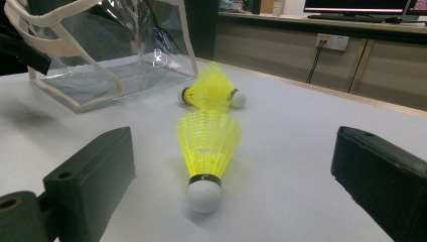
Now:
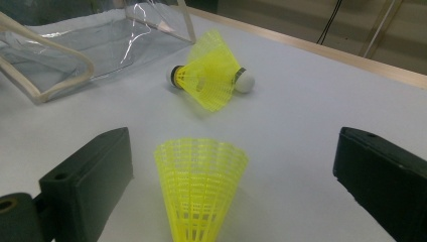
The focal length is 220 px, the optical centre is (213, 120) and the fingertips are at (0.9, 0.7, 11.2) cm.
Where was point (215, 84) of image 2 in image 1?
[215, 100]
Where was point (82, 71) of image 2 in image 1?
[112, 91]
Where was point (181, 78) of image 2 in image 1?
[190, 94]
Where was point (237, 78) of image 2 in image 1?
[232, 95]
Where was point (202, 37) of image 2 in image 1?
[204, 67]
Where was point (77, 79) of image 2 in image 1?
[108, 96]
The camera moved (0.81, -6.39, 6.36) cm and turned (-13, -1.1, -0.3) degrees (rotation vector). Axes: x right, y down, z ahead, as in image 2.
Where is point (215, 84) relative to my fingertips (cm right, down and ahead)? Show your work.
Match in image 1: (215, 100)
Lens distortion: small
Without the rotation = (215, 100) rotated by (13, 1.1, 0.3) degrees = (220, 48)
Parallax in y = 48 - 84 = -36 px
Pixels from centre = 48 - 120 = -72 px
Depth = (focal length * move down - pixels from centre * move ahead) / parallax = (220 * (-6.39) - (-72) * 6.36) / (-36) = (-1405.8 - (-457.92)) / (-36) = -947.88 / (-36) = 26.3 cm
Right of the camera = (x - centre x) * depth / focal length = (215 - 213) * 26.3 / 220 = 0.2 cm
Down from the camera = (y - centre y) * depth / focal length = (84 - 120) * 26.3 / 220 = -4.3 cm
Offset = (right, down, depth) - fingertips = (0.2, -4.3, 26.3) - (0.9, 0.7, 11.2) = (-0.7, -5.0, 15.1) cm
Between the fingers? no
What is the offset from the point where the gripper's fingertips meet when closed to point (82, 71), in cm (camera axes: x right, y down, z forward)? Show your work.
Match in image 1: (112, 91)
Lens distortion: small
Without the rotation = (112, 91) rotated by (13, 1.1, 0.3) degrees = (112, 38)
Parallax in y = 38 - 71 = -33 px
Pixels from centre = 38 - 120 = -82 px
Depth = (focal length * move down - pixels from centre * move ahead) / parallax = (220 * (-6.39) - (-82) * 6.36) / (-33) = (-1405.8 - (-521.52)) / (-33) = -884.28 / (-33) = 26.8 cm
Right of the camera ≈ -16.1 cm
Down from the camera ≈ -6.1 cm
Offset = (right, down, depth) - fingertips = (-16.1, -6.1, 26.8) - (0.9, 0.7, 11.2) = (-17.0, -6.8, 15.6) cm
Between the fingers? no
